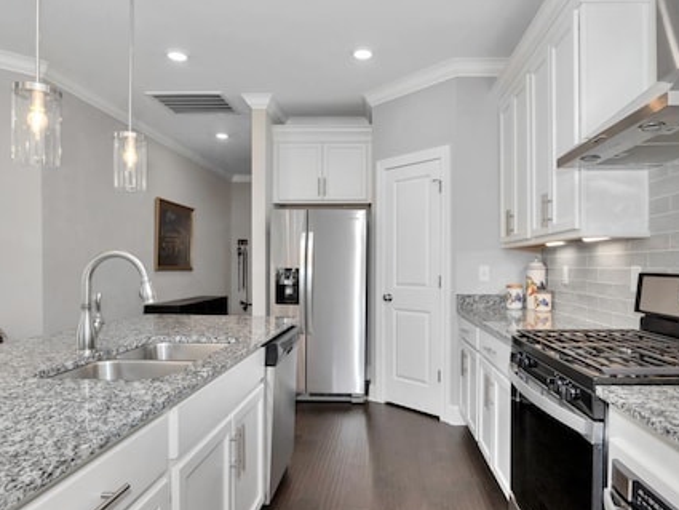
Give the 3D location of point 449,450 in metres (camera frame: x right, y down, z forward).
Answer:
(0.70, 1.23, 2.85)

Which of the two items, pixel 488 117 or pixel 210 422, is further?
pixel 488 117

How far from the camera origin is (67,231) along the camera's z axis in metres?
3.93

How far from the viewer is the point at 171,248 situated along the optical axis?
5772 millimetres

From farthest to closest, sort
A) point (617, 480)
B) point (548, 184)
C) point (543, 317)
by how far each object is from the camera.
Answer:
point (543, 317) → point (548, 184) → point (617, 480)

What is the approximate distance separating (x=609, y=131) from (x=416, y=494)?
1.91 metres

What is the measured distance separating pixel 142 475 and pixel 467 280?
270cm

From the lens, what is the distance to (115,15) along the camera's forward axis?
288cm

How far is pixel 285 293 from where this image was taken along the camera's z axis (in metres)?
4.04

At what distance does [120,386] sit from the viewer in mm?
1215

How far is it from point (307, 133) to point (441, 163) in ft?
5.13

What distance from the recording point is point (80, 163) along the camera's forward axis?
4.10 metres

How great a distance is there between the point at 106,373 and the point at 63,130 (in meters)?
2.93

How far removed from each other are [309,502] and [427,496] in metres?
0.60

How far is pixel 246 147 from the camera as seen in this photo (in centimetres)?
591

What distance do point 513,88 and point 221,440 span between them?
2.49 meters

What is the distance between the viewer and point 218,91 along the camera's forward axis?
4.09 meters

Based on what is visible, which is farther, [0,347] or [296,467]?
[296,467]

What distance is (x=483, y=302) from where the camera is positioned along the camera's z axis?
3.28m

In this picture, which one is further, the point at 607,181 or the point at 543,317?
the point at 543,317

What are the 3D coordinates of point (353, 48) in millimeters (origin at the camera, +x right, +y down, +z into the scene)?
(110, -1429, 3187)

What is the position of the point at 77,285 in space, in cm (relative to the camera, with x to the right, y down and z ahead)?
(-220, 26, 404)

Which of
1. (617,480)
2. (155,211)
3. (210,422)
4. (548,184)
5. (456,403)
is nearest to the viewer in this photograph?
(617,480)
